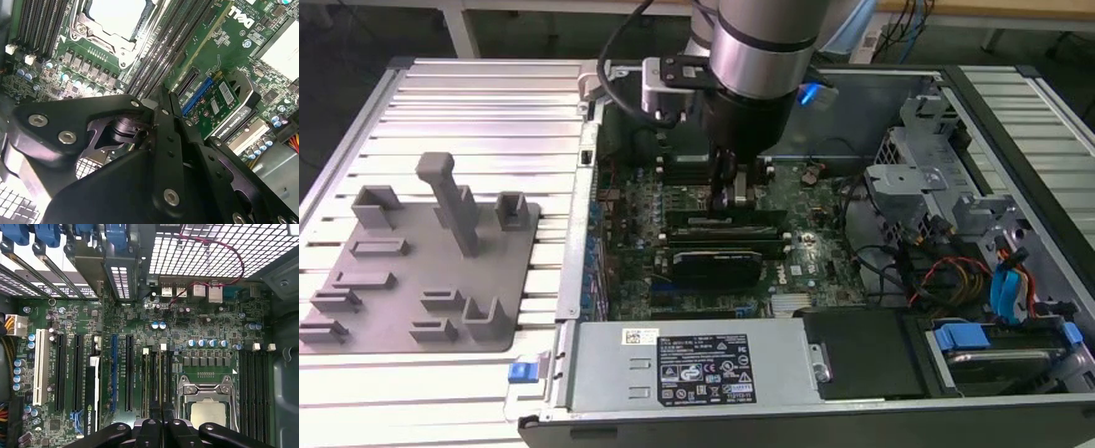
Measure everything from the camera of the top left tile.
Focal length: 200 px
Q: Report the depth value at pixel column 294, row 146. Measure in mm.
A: 211
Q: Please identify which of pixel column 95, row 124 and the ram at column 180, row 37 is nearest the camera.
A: pixel column 95, row 124
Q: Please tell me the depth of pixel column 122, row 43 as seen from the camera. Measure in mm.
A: 196
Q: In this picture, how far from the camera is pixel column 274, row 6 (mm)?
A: 172
